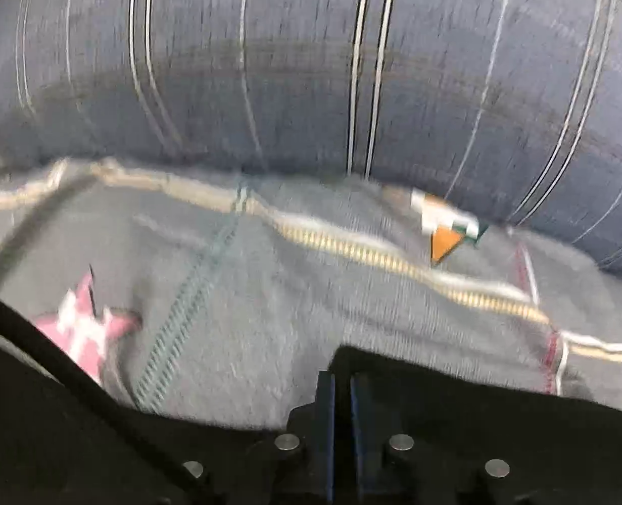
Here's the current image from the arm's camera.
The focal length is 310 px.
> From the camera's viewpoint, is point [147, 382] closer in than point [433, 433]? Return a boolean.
False
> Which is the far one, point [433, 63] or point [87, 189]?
Point [87, 189].
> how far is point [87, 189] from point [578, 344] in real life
0.424 m.
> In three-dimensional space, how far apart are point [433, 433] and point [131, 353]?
0.165 m.
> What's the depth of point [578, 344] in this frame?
0.163 m.
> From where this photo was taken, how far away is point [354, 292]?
0.177 m.
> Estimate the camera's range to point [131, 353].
0.147 m.
